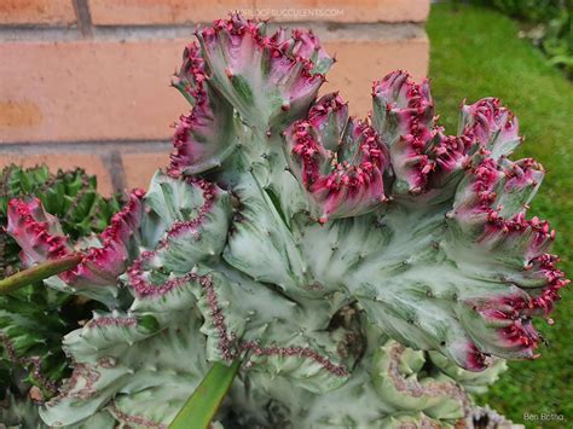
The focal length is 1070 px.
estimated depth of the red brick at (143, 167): 73.3 centimetres
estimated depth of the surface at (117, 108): 70.0 centimetres
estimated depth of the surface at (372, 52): 69.1 centimetres
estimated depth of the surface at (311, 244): 49.8 centimetres
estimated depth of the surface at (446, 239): 47.7 centimetres
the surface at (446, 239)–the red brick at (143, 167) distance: 31.0 centimetres
